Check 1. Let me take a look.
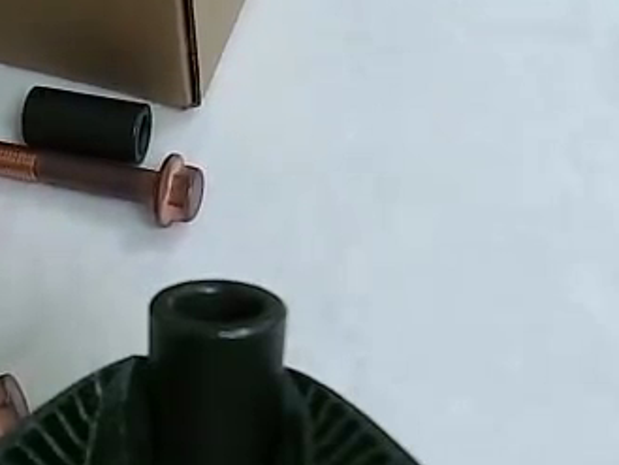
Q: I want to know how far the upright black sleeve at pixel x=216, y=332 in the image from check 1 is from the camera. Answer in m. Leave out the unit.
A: 0.13
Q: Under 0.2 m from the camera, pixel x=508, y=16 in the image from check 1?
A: No
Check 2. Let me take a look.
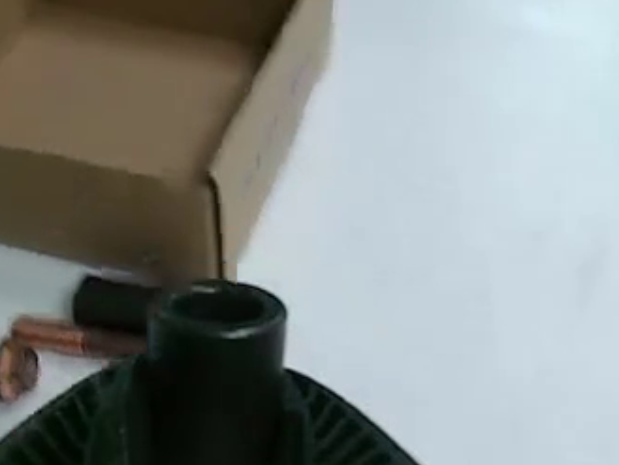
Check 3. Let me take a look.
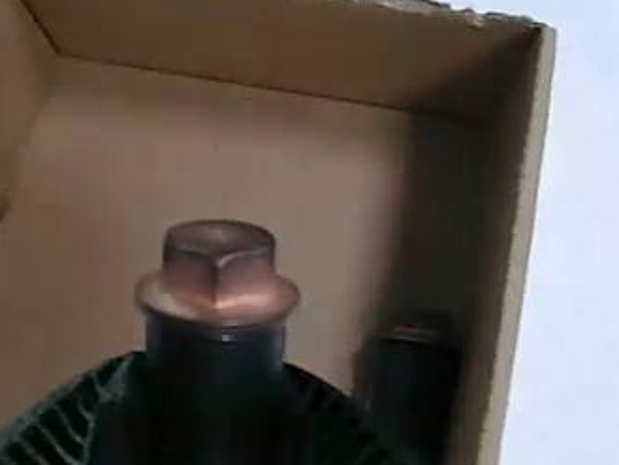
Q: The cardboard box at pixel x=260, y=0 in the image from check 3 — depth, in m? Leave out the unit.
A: 0.22
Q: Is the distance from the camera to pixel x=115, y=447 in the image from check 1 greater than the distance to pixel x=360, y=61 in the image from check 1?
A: No
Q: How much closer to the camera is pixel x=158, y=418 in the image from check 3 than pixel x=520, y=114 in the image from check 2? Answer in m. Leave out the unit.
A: 0.25
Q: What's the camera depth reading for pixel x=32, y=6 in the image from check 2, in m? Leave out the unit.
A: 0.41
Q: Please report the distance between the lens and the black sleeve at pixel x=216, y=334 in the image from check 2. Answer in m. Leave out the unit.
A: 0.12
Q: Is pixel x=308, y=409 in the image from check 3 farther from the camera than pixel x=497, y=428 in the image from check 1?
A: No
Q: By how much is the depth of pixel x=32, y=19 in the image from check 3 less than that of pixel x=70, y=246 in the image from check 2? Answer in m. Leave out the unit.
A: 0.04
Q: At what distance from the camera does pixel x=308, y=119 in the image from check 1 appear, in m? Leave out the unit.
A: 0.26
